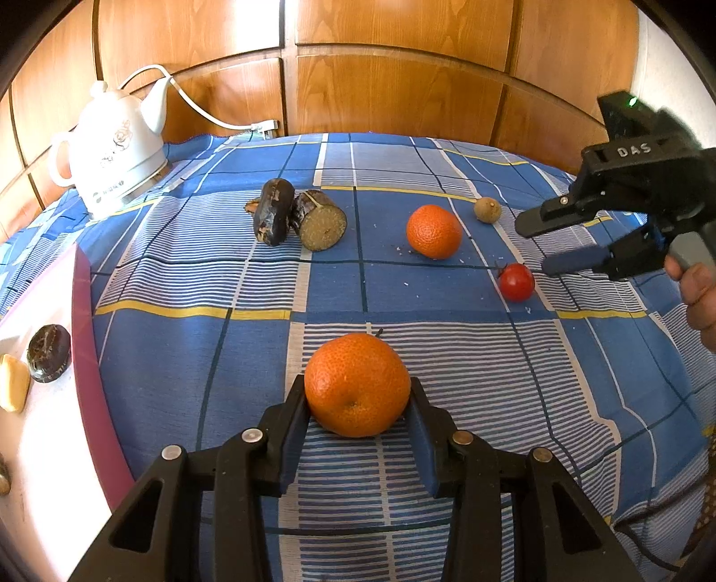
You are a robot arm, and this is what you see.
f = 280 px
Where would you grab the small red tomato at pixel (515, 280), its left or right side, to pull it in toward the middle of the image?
left
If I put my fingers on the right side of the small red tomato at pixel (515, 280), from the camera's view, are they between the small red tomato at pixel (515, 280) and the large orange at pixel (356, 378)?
no
